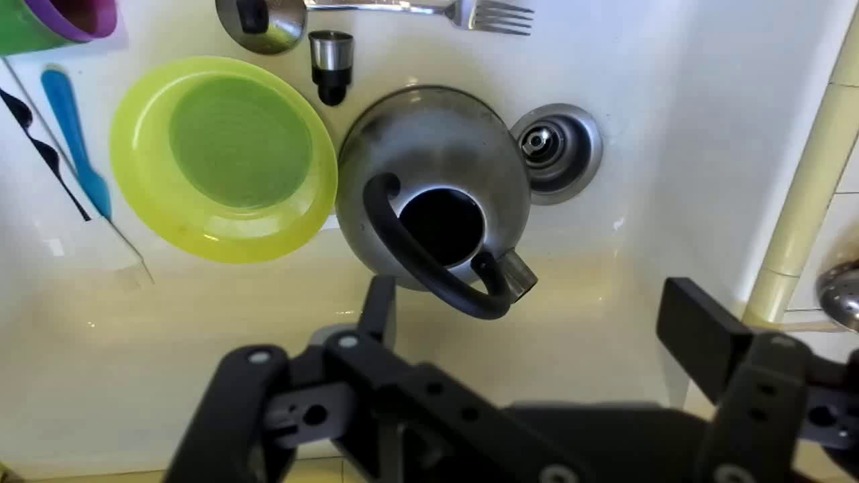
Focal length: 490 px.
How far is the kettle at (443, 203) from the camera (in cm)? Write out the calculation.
Real span ≈ 17.4 cm
Edges: (337, 211), (530, 197)
Span in the image = √((530 - 337)² + (211 - 197)²) = 194 px
Depth = focal length · real span / span in the image = 490 · 17.4 / 194 = 43.9 cm
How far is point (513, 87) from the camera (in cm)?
48.6
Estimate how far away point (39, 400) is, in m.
0.49
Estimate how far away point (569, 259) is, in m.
0.59
